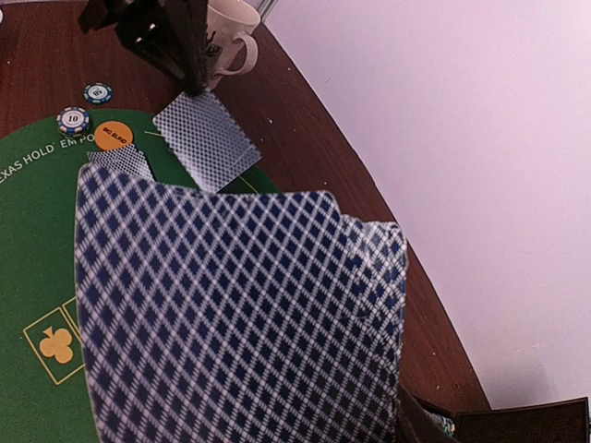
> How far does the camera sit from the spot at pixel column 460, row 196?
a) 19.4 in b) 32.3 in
a
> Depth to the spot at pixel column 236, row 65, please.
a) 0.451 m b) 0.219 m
a
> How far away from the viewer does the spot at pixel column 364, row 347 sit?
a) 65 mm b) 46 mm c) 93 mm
a
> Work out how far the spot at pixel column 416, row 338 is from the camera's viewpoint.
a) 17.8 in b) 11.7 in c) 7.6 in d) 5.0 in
a
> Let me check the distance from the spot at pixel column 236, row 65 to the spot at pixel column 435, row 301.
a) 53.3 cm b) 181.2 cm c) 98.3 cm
a
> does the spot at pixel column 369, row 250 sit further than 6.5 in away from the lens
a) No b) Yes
a
